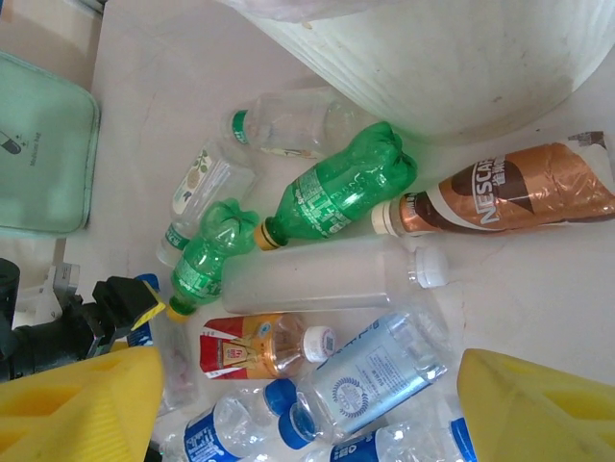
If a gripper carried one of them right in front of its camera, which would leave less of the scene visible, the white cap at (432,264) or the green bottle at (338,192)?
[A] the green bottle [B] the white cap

A

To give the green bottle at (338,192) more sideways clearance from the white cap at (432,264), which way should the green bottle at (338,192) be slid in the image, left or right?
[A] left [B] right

A

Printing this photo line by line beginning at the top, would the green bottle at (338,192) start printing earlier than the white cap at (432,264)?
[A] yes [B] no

A

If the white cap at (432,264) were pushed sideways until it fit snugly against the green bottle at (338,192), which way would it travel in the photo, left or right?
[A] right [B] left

B

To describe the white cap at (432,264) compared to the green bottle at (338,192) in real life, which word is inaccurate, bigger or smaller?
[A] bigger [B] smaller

A

